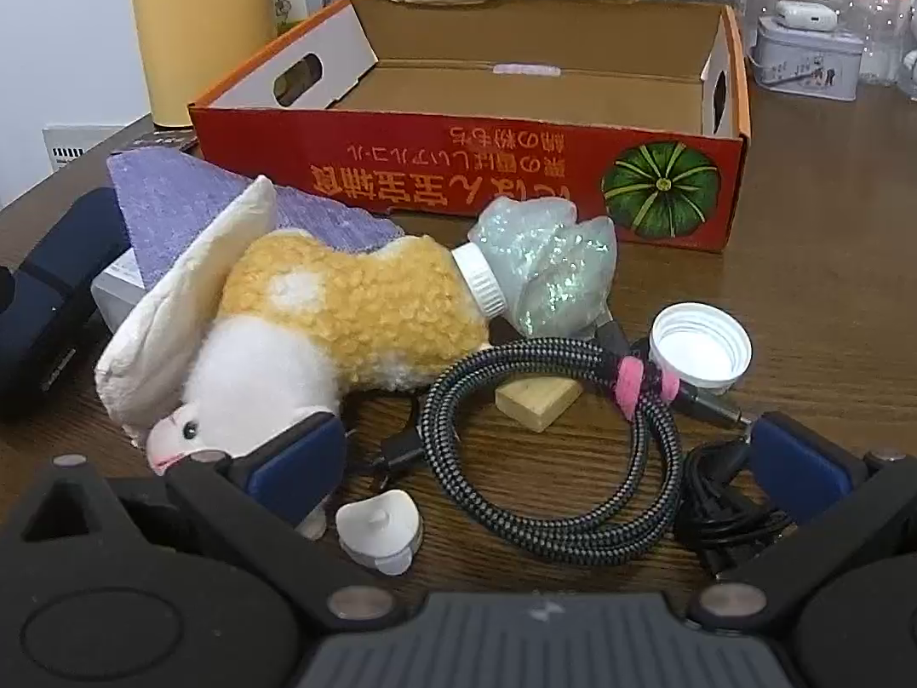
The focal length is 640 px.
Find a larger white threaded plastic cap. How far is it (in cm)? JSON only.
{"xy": [478, 274], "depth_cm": 22.7}
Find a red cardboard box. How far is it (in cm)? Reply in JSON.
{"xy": [616, 106], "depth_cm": 46.9}
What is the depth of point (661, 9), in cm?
46.3
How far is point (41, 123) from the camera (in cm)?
102.4
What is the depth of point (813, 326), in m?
0.280
